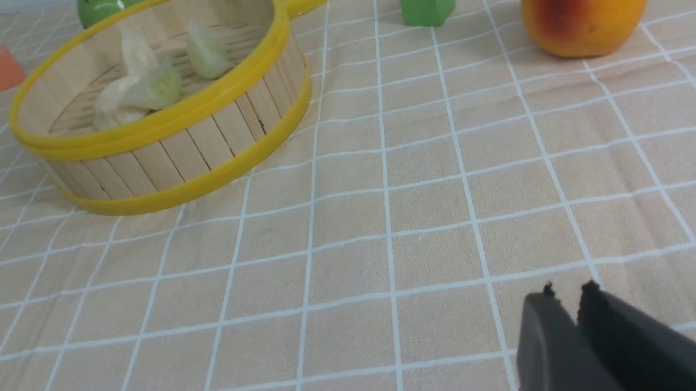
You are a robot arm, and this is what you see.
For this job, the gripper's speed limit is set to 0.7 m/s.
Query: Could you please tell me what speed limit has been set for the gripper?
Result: The gripper's speed limit is set to 0.7 m/s.
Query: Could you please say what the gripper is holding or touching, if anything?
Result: The visible part of the gripper does not appear to be holding or touching any object.
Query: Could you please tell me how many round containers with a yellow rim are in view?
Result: There is one round container with a yellow rim.
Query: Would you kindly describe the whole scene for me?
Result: A surface with a pale beige and white grid pattern fills most of the view. A round, yellow-rimmed container with pale white and green items inside sits at the upper left, while parts of green, orange and yellow objects show along the top edge. A dark gripper part is visible at the lower right.
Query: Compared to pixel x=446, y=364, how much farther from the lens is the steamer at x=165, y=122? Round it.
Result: Around 0.10 m.
